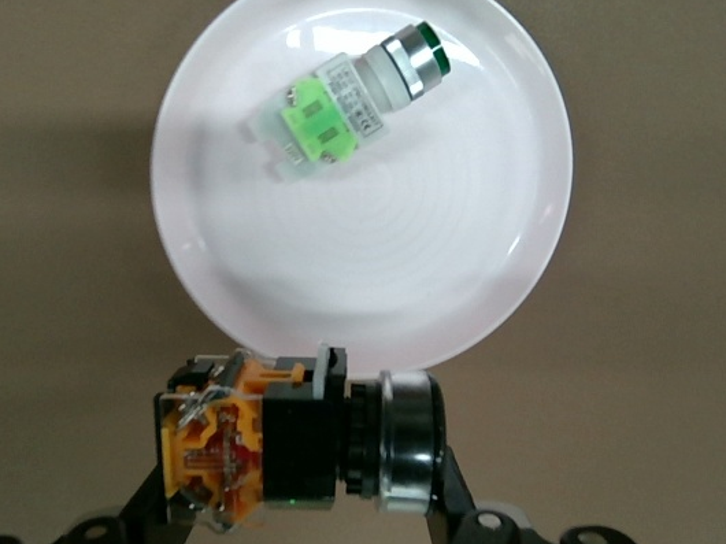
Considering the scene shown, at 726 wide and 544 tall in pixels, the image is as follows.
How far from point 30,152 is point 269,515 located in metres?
0.23

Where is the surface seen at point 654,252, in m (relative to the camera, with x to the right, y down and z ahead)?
(0.148, -0.010, 0.273)

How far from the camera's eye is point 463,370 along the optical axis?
0.29 m

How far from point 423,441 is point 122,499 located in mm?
250

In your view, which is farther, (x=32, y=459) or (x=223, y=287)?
(x=32, y=459)

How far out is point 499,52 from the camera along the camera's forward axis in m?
0.23

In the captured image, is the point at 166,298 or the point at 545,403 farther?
the point at 545,403

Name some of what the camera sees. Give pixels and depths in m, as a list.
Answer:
- pink plate (477, 287): 0.266 m
- orange switch (292, 440): 0.120 m

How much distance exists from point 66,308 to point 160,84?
0.12m

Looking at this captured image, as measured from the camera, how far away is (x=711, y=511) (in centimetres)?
33.5

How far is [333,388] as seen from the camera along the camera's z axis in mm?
126

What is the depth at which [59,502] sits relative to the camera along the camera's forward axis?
29.6 centimetres

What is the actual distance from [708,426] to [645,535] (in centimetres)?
8.3

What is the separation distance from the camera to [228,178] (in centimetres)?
24.2

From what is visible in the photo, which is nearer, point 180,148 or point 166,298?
point 180,148

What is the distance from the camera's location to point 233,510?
0.12m

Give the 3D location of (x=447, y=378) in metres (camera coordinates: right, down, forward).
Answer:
(0.045, 0.058, 0.288)

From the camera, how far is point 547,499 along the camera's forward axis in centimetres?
32.2
